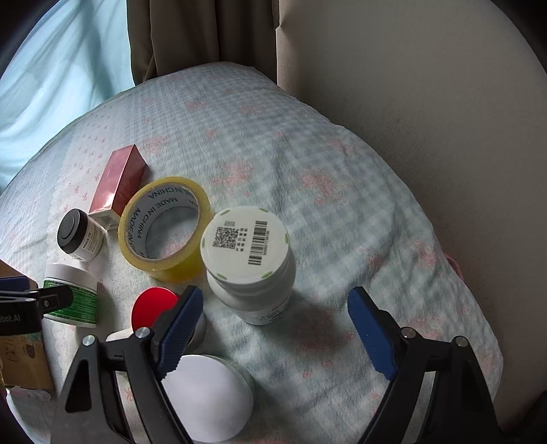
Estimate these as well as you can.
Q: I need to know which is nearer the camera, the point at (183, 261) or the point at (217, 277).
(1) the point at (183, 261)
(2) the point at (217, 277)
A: 2
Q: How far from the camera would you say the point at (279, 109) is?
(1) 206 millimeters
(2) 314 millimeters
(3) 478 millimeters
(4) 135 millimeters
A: 2
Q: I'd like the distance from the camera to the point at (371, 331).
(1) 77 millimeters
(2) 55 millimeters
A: 1
